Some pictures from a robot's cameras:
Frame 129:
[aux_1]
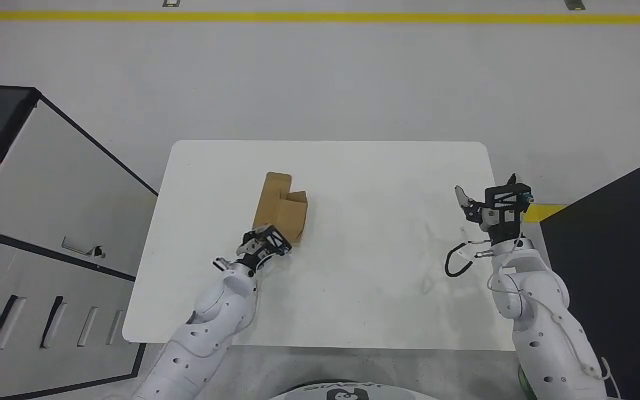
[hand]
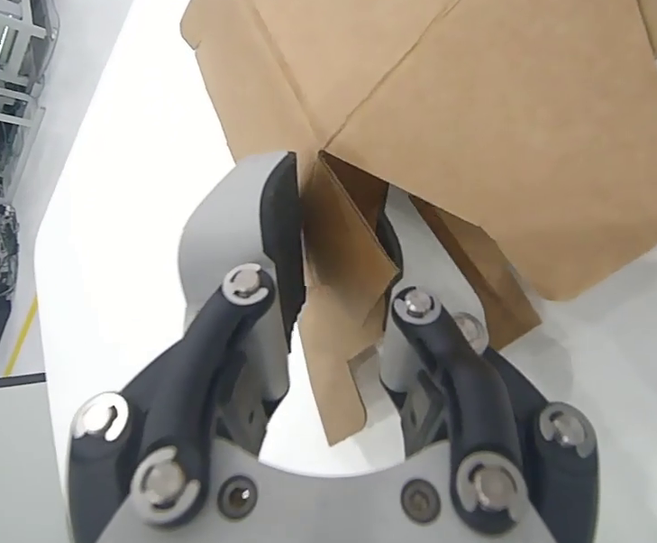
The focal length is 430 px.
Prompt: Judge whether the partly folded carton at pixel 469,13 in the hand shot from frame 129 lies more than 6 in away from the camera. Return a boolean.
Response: false

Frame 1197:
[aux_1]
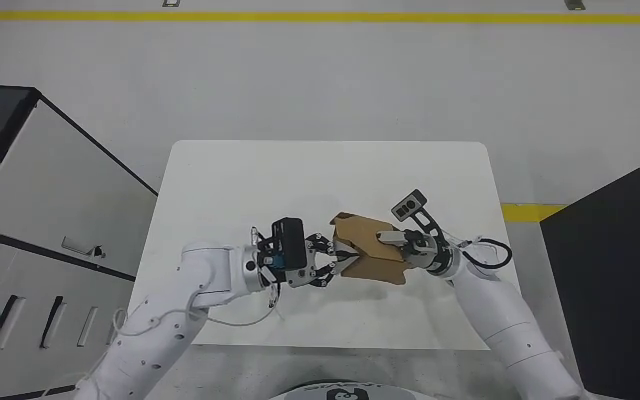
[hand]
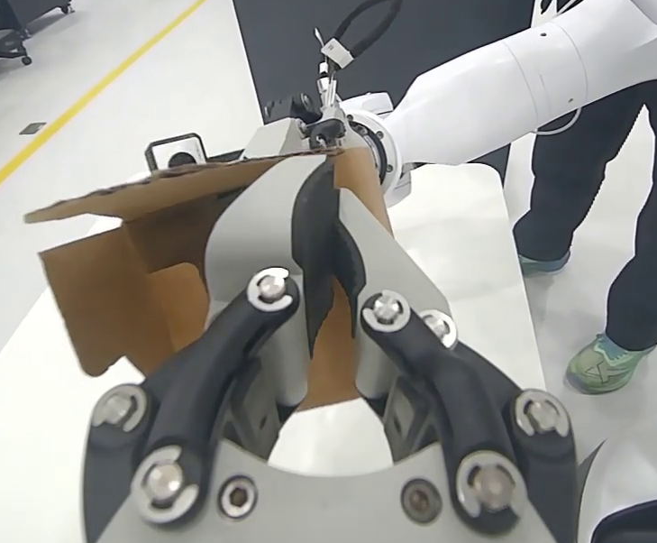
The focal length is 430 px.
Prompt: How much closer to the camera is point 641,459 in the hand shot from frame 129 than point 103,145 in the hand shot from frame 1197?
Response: 76.8 in

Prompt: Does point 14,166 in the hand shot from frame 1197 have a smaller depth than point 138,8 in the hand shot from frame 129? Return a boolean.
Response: false

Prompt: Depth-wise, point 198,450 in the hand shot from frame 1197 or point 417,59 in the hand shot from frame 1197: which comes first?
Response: point 198,450 in the hand shot from frame 1197

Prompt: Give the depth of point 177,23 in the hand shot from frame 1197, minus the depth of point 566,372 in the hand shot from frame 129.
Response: 120.3 in

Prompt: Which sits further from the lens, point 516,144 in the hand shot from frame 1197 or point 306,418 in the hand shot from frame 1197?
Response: point 516,144 in the hand shot from frame 1197

